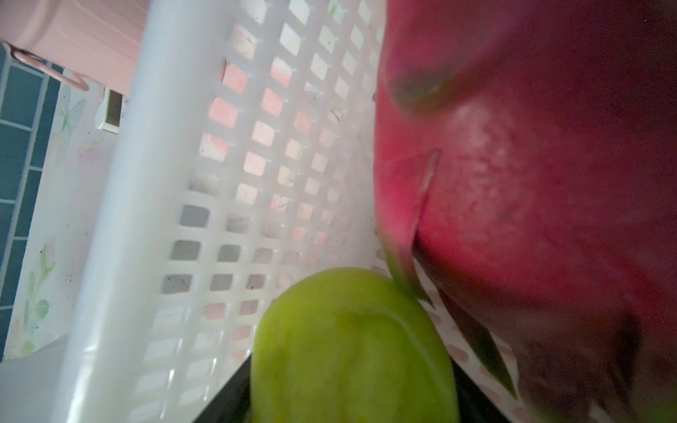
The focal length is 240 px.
sensor-to-surface at (288, 37) distance:
6.1 centimeters
the surface at (423, 403) z-depth:
6.2 centimeters
camera-to-surface at (113, 253) distance:
5.7 centimeters
distance from camera to the surface at (261, 44):
5.5 centimeters
the surface at (444, 380) distance from viewpoint:
6.6 centimeters
range to the surface at (255, 398):
6.2 centimeters
